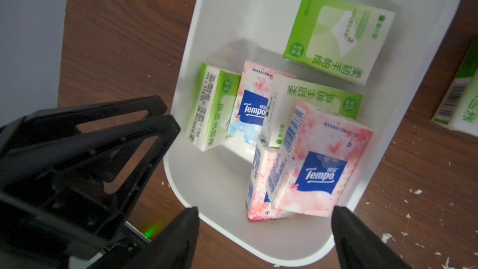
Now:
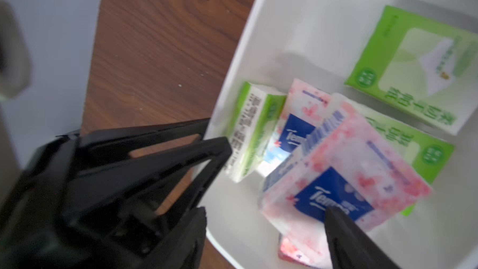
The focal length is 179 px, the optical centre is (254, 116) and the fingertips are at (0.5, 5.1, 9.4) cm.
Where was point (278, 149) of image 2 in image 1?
[239, 121]
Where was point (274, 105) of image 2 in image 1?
[228, 81]
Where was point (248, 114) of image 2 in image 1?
[207, 90]
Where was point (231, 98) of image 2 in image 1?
[190, 77]
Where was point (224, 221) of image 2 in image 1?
[197, 188]
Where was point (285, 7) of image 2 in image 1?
[226, 0]
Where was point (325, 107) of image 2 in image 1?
[271, 79]
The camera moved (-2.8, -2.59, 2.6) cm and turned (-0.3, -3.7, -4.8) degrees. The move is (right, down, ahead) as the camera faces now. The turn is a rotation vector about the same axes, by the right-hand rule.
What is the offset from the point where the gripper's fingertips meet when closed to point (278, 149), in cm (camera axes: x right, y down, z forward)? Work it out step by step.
Match in image 1: (239, 121)
Lens distortion: small
Without the rotation = (239, 121) rotated by (0.3, 3.7, 4.8) degrees = (250, 119)
Parallax in y = 119 − 149 = -30 px
Pixels from centre = 119 − 116 = 3 px
Depth = (focal length × move down − pixels from centre × move ahead) ÷ parallax = (179 × (-2.59) − 3 × 2.6) ÷ (-30) = (-463.61 − 7.8) ÷ (-30) = -471.41 ÷ (-30) = 15.7 cm
Right of the camera ≈ 2.1 cm
Down from the camera ≈ 2.6 cm
Offset = (right, down, depth) − fingertips = (2.1, 2.6, 15.7) − (0.5, 5.1, 9.4) = (1.6, -2.5, 6.3) cm
Would closing now pinch that exact spot? no
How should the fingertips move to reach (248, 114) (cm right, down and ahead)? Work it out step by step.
Match in image 1: (207, 90)
Lens distortion: small
Without the rotation = (207, 90) rotated by (0.3, 3.7, 4.8) degrees = (221, 86)
Parallax in y = 86 − 114 = -28 px
Pixels from centre = 86 − 116 = -30 px
Depth = (focal length × move down − pixels from centre × move ahead) ÷ parallax = (179 × (-2.59) − (-30) × 2.6) ÷ (-28) = (-463.61 − (-78)) ÷ (-28) = -385.61 ÷ (-28) = 13.8 cm
Right of the camera = (x − centre x) × depth ÷ focal length = (248 − 254) × 13.8 ÷ 179 = -0.5 cm
Down from the camera = (y − centre y) × depth ÷ focal length = (114 − 116) × 13.8 ÷ 179 = -0.2 cm
Offset = (right, down, depth) − fingertips = (-0.5, -0.2, 13.8) − (0.5, 5.1, 9.4) = (-1.0, -5.3, 4.4) cm
Would closing now pinch that exact spot? no
